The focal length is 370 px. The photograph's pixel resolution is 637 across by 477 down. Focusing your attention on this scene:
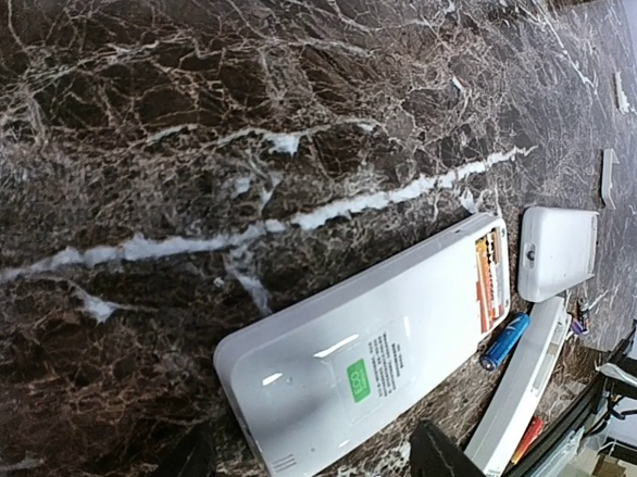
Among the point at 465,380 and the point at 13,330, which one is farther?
the point at 465,380

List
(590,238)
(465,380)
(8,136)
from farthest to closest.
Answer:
(590,238) > (465,380) > (8,136)

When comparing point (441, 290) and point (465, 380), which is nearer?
point (441, 290)

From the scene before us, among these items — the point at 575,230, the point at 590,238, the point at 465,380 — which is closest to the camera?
the point at 465,380

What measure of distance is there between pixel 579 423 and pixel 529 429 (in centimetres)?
23.9

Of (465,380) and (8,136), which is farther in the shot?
(465,380)

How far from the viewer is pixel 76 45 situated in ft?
0.240

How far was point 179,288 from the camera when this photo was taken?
0.315 ft

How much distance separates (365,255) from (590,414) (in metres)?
0.527

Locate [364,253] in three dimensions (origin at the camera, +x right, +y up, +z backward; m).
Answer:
(0.016, -0.005, -0.130)

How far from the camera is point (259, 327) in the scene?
0.101 metres

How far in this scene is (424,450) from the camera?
7.4cm

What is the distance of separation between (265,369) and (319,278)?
1.47 inches

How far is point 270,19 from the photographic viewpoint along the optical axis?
10.2cm

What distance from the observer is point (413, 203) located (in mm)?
141

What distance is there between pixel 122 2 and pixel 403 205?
11.7 cm

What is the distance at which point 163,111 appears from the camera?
89mm

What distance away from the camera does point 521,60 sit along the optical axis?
188 millimetres

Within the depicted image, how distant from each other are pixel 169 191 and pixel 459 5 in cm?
16.3

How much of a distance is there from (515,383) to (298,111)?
0.626 ft

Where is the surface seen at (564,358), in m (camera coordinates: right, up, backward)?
(0.222, -0.106, -0.274)

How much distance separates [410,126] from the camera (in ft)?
0.450

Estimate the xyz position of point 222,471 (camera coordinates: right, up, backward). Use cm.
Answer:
(-2.2, -5.5, -7.4)
